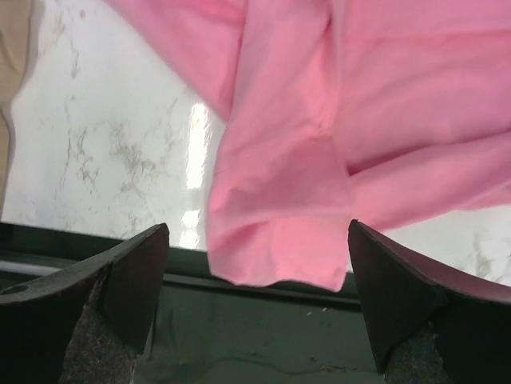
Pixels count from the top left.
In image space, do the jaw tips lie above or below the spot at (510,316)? Above.
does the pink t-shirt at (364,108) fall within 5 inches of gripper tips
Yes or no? No.
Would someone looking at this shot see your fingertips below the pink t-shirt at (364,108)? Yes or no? Yes.
